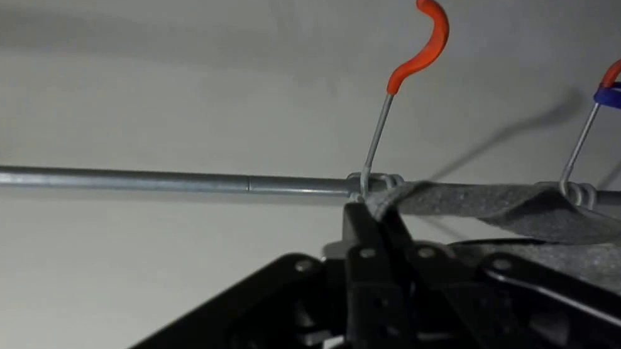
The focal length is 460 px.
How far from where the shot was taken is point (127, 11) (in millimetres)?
841

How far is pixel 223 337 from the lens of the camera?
92 millimetres

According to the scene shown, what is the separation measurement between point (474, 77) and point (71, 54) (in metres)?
0.80

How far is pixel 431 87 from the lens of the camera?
3.220ft

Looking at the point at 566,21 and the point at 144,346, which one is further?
the point at 566,21

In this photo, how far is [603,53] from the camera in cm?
112.2

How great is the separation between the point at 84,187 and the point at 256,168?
30.2cm

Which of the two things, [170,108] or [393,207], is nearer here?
[393,207]

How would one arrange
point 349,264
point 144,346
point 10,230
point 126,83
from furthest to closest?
point 126,83 > point 10,230 > point 349,264 > point 144,346

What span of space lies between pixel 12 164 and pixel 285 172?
461mm

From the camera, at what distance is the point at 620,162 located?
1.07 m

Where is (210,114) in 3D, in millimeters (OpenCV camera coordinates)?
(-184, -110, 846)

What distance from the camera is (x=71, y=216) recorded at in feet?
2.45

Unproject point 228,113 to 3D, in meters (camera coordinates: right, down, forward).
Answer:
(-0.153, -0.113, 0.855)

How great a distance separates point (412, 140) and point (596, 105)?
0.31 meters

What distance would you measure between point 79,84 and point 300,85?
1.308 ft

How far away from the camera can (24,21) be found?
79.0 cm

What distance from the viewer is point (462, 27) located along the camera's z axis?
103.1 centimetres

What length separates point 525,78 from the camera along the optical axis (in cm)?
105.0

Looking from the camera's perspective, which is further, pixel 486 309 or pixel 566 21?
pixel 566 21

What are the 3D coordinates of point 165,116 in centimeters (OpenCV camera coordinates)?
(-26.1, -10.4, 82.4)

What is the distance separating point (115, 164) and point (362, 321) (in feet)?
2.55

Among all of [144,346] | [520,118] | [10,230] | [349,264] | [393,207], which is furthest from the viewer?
[520,118]
